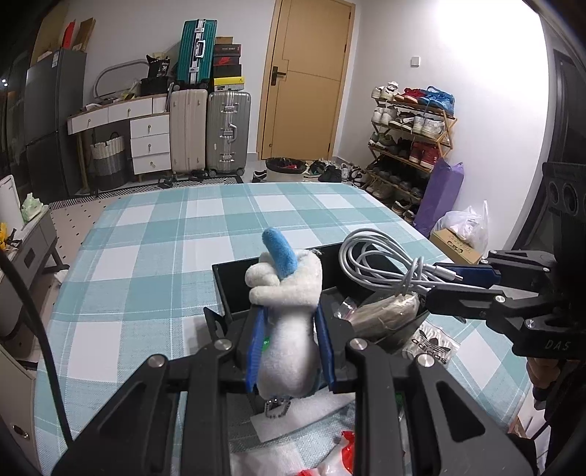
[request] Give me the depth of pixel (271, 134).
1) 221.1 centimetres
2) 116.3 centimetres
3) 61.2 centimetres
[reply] 1
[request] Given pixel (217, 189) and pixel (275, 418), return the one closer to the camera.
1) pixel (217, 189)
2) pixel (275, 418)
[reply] 2
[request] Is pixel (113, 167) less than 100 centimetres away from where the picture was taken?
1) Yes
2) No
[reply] 2
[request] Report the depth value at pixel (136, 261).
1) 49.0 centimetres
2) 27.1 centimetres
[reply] 2
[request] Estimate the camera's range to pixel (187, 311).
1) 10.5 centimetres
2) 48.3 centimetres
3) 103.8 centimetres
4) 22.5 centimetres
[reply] 4
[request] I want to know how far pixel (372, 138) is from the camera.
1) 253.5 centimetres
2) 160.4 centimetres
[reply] 2
